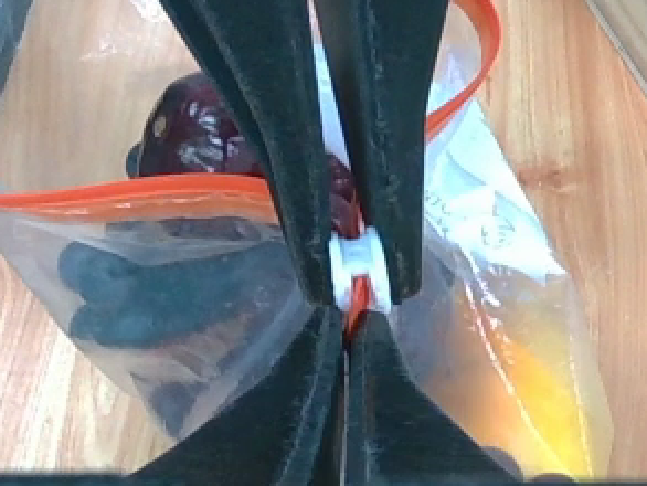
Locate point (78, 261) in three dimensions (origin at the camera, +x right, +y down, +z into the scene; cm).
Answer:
(-5.9, 0.4, 21.2)

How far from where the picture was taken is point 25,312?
392 millimetres

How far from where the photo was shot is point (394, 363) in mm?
117

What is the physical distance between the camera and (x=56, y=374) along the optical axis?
1.254ft

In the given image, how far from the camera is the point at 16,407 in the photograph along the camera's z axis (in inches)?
14.75

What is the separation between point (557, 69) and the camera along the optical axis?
0.49 meters

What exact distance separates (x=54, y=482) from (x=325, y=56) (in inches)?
4.85

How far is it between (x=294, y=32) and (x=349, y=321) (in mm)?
48

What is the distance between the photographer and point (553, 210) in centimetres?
45.1

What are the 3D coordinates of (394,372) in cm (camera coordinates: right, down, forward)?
(0.9, 1.7, 11.2)

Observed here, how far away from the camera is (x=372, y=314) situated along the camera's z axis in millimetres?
143

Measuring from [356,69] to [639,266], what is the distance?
354 millimetres

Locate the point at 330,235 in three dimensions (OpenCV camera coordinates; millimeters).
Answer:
(1, -1, 147)

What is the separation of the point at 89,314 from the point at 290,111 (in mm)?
115

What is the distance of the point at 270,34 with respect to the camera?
120 millimetres

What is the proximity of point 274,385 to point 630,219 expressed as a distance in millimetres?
388

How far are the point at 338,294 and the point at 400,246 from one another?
1.3 cm

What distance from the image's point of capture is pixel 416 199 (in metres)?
0.14
